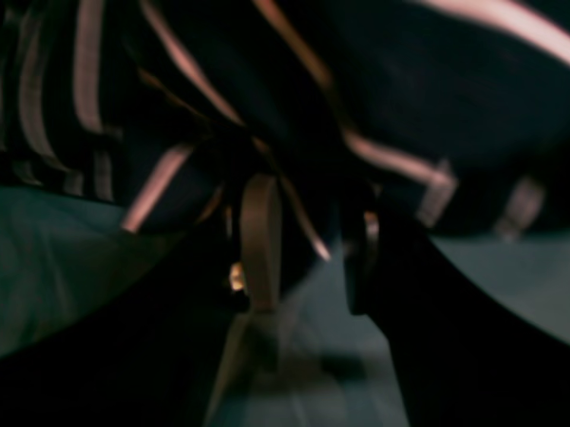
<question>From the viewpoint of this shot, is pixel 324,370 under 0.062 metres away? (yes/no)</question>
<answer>No.</answer>
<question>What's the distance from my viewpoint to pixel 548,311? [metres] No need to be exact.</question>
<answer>0.12 metres.</answer>
